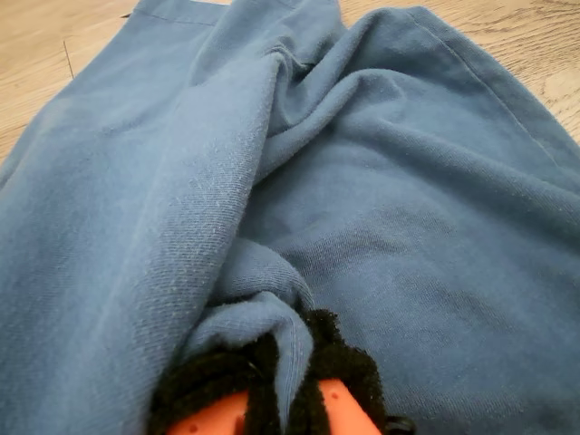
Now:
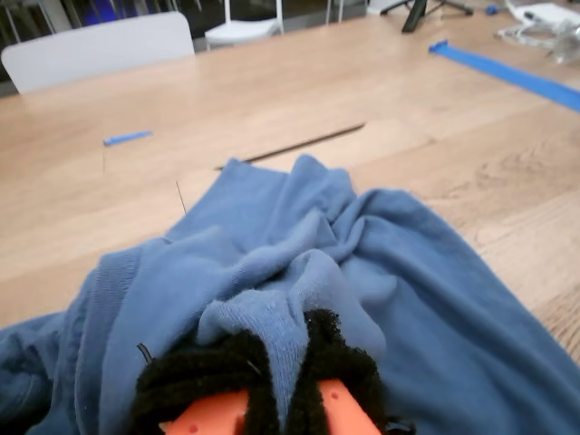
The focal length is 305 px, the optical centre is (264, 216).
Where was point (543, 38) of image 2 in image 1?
out of view
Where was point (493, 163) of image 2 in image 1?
out of view
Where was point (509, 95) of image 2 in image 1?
out of view
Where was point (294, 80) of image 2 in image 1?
out of view
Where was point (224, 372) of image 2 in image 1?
on the gripper
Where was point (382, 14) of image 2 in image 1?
out of view
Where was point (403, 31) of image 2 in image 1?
out of view
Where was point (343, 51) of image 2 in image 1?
out of view
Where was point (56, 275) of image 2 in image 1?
out of view
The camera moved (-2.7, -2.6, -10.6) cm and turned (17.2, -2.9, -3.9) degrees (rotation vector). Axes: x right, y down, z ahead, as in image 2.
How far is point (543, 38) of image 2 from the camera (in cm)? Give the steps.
Same point in image 1: out of view, so can't triangulate
Estimated depth ~ 60.0 cm
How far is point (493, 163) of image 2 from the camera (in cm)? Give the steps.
Same point in image 1: out of view, so can't triangulate
Estimated depth ~ 33.9 cm
